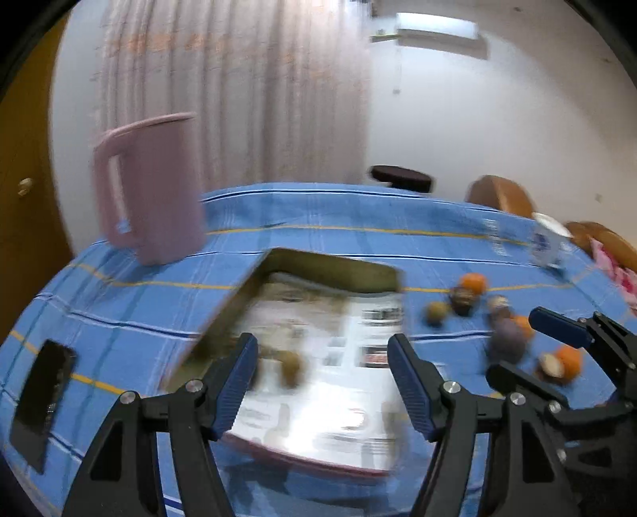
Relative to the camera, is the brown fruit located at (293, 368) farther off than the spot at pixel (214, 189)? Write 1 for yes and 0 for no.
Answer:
0
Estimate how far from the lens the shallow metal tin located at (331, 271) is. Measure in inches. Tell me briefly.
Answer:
That's 10.5 inches.
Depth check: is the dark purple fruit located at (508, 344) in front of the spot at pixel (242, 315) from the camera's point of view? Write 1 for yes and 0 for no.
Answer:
1
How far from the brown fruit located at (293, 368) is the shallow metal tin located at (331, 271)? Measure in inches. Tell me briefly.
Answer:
Somewhere around 4.9 inches.
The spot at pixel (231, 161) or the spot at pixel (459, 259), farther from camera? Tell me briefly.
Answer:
The spot at pixel (231, 161) is more distant.
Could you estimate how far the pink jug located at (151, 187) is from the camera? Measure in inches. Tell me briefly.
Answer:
Around 9.9 inches.
